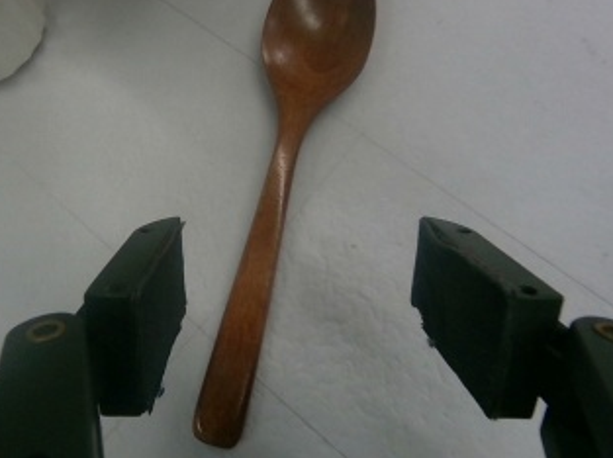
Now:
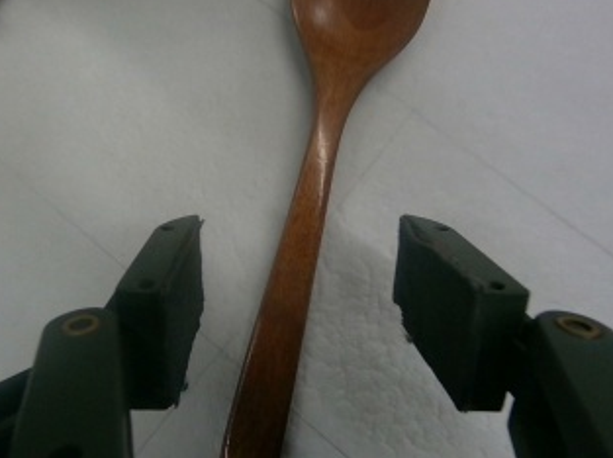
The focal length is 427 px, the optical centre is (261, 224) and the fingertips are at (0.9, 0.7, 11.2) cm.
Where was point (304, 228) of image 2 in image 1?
[268, 222]
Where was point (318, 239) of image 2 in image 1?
[279, 232]
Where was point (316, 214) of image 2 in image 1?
[277, 211]
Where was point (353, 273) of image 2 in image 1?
[314, 263]
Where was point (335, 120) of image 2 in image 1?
[294, 138]
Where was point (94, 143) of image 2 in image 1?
[104, 160]
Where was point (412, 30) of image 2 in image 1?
[357, 70]
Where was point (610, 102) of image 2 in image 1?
[522, 128]
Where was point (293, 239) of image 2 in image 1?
[258, 232]
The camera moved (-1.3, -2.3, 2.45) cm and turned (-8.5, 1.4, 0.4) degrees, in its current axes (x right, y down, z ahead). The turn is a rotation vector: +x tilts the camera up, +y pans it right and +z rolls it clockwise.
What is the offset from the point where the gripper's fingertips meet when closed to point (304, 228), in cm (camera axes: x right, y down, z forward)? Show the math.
Same point in image 1: (268, 222)
Lens distortion: small
Without the rotation = (268, 222) rotated by (8.5, -1.4, -0.4) degrees = (257, 158)
Disparity in y = 158 - 228 = -70 px
Pixels from centre = 158 - 224 = -66 px
Depth = (focal length * move down - pixels from centre * move ahead) / disparity = (427 * (-2.3) - (-66) * 2.45) / (-70) = (-982.1 - (-161.7)) / (-70) = -820.4 / (-70) = 11.7 cm
Right of the camera = (x - centre x) * depth / focal length = (304 - 261) * 11.7 / 427 = 1.2 cm
Down from the camera = (y - centre y) * depth / focal length = (228 - 224) * 11.7 / 427 = 0.1 cm
From the fingertips = (right, down, depth) - fingertips = (1.2, 0.1, 11.7) - (0.9, 0.7, 11.2) = (0.3, -0.6, 0.5) cm
Between the fingers? maybe
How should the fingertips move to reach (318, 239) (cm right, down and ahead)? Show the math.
Same point in image 1: (279, 232)
Lens distortion: small
Without the rotation = (279, 232) rotated by (8.5, -1.4, -0.4) degrees = (268, 168)
Disparity in y = 168 - 239 = -71 px
Pixels from centre = 168 - 224 = -56 px
Depth = (focal length * move down - pixels from centre * move ahead) / disparity = (427 * (-2.3) - (-56) * 2.45) / (-71) = (-982.1 - (-137.2)) / (-71) = -844.9 / (-71) = 11.9 cm
Right of the camera = (x - centre x) * depth / focal length = (318 - 261) * 11.9 / 427 = 1.6 cm
Down from the camera = (y - centre y) * depth / focal length = (239 - 224) * 11.9 / 427 = 0.4 cm
From the fingertips = (right, down, depth) - fingertips = (1.6, 0.4, 11.9) - (0.9, 0.7, 11.2) = (0.7, -0.3, 0.7) cm
Between the fingers? maybe
